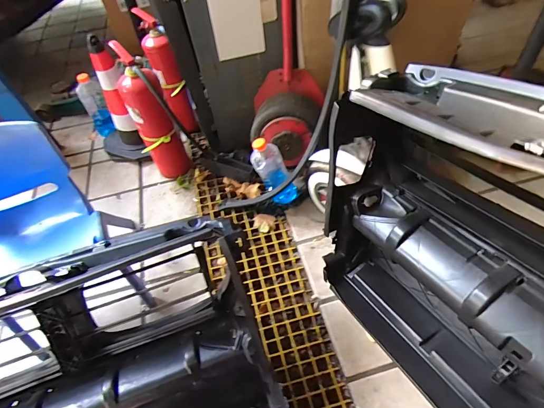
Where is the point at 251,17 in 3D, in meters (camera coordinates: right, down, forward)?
(-0.063, -0.566, 1.026)

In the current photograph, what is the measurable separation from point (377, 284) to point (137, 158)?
1029mm

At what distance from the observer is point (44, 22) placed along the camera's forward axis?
2.173 metres

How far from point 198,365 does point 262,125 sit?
2.432ft

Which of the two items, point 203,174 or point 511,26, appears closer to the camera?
point 203,174

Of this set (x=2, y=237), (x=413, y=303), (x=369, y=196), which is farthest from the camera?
(x=2, y=237)

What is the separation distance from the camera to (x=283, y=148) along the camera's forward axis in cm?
112.8

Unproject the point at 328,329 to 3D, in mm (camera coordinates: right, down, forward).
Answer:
(160, 358, 967)

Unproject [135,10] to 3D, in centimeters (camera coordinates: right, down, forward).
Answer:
(-49.9, -70.5, 123.2)

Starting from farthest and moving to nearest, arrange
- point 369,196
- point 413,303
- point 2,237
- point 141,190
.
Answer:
point 141,190, point 2,237, point 413,303, point 369,196

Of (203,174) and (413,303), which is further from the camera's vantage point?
(203,174)

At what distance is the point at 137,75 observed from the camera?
1.017 meters

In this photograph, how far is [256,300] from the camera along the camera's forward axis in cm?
105.9

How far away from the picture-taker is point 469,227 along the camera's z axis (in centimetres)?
59.6

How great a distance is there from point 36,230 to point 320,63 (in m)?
0.996

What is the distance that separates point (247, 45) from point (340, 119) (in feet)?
2.175

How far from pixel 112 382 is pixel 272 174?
73.5cm

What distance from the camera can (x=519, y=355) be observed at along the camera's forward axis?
48.9cm

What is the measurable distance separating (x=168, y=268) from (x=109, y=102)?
712 millimetres

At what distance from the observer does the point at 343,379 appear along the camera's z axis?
88.1 cm

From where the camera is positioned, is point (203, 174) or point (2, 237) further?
point (203, 174)

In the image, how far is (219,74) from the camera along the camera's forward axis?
44.62 inches

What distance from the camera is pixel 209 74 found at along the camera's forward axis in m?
1.127
